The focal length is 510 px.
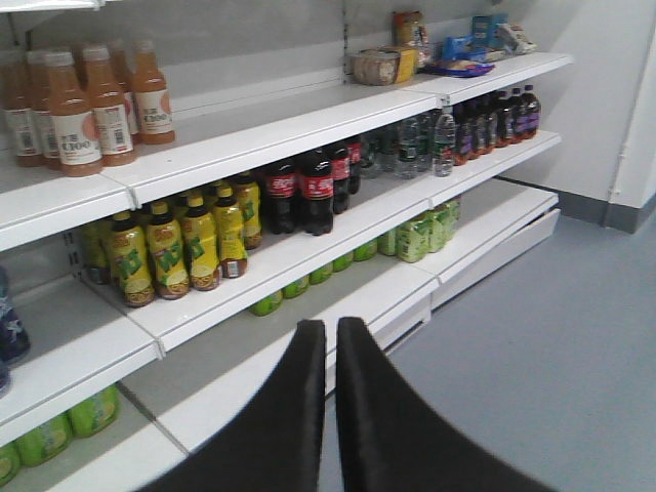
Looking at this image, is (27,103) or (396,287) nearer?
(27,103)

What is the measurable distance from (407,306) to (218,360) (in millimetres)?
563

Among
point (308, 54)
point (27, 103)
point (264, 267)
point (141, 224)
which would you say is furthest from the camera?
point (308, 54)

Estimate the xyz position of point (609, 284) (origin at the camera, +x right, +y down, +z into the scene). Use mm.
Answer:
(1026, 199, 1852)

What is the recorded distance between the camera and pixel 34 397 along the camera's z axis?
82.2 cm

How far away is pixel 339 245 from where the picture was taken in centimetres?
126.3

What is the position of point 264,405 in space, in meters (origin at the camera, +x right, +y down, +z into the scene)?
(-0.010, 0.028, 0.080)

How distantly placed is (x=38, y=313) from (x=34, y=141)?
347mm

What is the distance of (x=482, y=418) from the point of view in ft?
4.268

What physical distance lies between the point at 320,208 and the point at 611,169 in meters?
1.552

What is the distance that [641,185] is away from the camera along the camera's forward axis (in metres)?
2.127

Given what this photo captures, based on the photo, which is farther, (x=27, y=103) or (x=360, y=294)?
(x=360, y=294)

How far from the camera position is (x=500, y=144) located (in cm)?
189.8

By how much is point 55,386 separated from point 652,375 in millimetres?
1489

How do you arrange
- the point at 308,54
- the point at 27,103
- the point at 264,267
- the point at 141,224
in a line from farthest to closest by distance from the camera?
the point at 308,54
the point at 264,267
the point at 141,224
the point at 27,103

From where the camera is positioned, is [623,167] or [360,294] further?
[623,167]

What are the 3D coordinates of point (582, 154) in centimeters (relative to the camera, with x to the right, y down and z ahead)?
(112.7, -33.1, 224.4)

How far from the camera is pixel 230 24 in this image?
1248 mm

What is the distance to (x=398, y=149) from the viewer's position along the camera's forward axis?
5.392ft

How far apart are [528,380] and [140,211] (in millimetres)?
1111

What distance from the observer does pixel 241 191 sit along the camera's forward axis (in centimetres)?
114.1

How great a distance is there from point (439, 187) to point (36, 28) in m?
1.120

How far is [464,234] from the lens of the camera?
1849 mm
